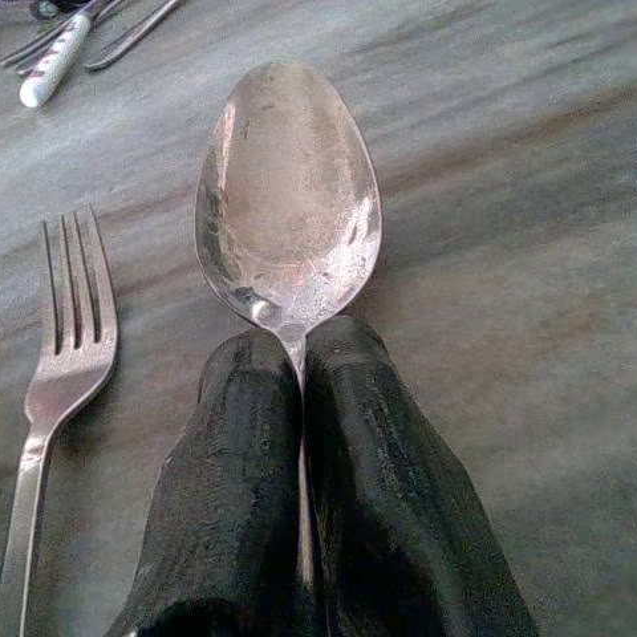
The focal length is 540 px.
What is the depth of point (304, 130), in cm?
11.8
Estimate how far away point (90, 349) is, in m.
0.127
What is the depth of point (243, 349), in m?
0.092
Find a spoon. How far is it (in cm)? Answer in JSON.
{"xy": [289, 215], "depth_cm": 11.7}
